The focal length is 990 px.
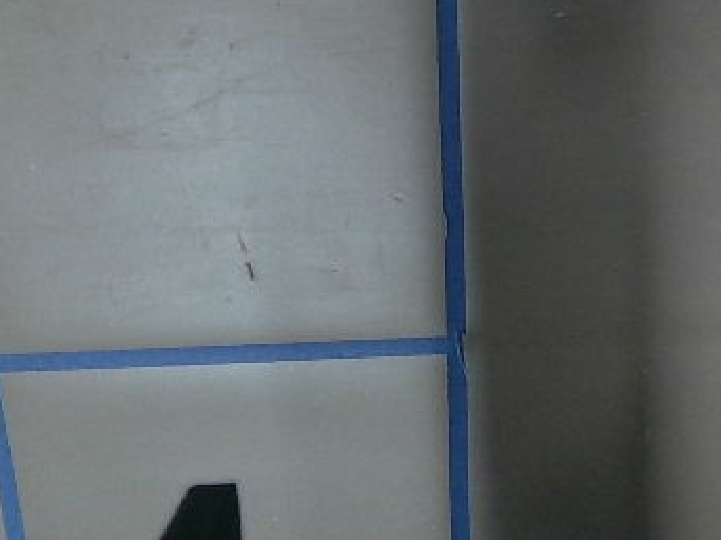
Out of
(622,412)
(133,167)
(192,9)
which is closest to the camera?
(192,9)

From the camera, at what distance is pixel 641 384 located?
0.511 metres

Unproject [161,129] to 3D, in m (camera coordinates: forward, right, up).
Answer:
(0.475, -0.094, 0.067)

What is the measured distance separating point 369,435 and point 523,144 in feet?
0.576

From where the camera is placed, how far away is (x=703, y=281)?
1.601ft

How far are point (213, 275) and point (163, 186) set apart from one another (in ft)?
0.167

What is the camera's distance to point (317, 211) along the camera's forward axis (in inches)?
19.13

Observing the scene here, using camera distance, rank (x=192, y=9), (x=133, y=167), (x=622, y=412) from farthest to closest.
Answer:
(x=622, y=412)
(x=133, y=167)
(x=192, y=9)

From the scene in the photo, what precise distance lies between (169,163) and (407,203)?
116mm

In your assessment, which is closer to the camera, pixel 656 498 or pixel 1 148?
pixel 1 148

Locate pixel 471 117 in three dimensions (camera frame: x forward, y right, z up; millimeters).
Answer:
(464, 53, 73)

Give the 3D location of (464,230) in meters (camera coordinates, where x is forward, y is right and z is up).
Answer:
(0.485, 0.052, 0.019)

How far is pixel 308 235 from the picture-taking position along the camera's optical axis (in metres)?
0.490

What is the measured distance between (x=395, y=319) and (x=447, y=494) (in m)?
0.106

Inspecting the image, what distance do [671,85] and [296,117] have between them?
0.179 m

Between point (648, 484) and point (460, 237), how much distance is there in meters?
0.175

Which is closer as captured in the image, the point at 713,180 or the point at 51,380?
the point at 713,180

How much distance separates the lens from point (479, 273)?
1.618 ft

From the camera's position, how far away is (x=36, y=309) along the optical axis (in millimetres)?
514

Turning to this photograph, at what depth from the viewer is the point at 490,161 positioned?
0.472 meters

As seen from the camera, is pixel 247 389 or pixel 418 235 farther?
pixel 247 389

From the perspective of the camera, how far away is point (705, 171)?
0.468 metres

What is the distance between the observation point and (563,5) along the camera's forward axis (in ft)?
1.453
